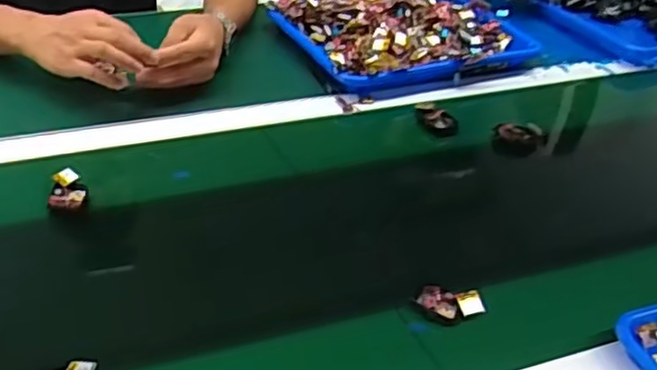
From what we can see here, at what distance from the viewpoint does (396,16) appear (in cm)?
99.9

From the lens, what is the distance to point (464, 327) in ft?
2.007

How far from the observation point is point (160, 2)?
2137mm

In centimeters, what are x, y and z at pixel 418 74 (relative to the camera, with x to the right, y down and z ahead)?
(10.9, -13.9, 92.0)

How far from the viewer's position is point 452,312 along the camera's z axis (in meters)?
0.614

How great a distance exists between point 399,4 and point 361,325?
57.3cm

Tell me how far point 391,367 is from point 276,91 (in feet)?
1.458

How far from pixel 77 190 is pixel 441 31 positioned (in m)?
0.589

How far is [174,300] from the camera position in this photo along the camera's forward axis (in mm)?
1334

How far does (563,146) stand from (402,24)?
1.968 metres

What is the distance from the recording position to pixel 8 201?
0.655 metres

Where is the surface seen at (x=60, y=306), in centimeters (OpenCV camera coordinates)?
(-45.9, 20.6, 107.1)

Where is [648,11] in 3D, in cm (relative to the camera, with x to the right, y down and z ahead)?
(49.7, -26.7, 121.9)

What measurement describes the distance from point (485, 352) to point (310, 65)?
0.479m

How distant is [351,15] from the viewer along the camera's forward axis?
3.262 ft

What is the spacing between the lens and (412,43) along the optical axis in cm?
97.4

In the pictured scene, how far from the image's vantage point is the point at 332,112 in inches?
33.51
